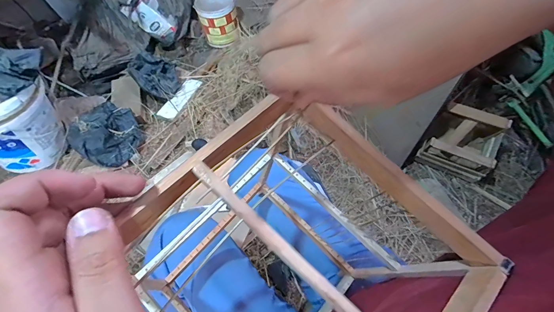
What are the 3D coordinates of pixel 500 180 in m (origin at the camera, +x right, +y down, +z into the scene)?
(0.809, 0.089, 1.089)

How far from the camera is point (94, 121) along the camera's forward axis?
1.115 metres

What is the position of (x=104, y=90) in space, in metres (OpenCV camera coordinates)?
(-0.755, -0.285, 1.320)

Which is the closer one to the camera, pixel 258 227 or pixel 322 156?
pixel 258 227

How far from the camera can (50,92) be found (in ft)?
4.367

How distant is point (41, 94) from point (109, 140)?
24.9 cm

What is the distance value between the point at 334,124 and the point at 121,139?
110.9 centimetres

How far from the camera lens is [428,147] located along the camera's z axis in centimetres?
106.0

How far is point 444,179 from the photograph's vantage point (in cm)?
110.3

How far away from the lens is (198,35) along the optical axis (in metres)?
1.470

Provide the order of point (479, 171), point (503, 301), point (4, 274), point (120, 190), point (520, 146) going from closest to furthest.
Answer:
point (4, 274), point (120, 190), point (503, 301), point (479, 171), point (520, 146)

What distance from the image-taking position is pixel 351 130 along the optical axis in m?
0.240

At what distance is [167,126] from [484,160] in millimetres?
1152

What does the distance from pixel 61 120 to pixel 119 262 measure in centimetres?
128.6

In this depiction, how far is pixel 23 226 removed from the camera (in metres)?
0.131

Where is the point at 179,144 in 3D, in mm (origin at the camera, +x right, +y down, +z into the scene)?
(-381, -46, 1184)

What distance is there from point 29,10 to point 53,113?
2.383 feet

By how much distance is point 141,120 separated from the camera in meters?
1.208

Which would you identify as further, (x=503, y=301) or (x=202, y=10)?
(x=202, y=10)

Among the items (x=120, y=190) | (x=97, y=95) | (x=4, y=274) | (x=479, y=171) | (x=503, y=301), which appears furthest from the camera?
(x=97, y=95)

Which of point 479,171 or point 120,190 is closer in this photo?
point 120,190

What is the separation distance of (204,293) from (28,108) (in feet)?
3.031

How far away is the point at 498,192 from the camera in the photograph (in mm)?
1082
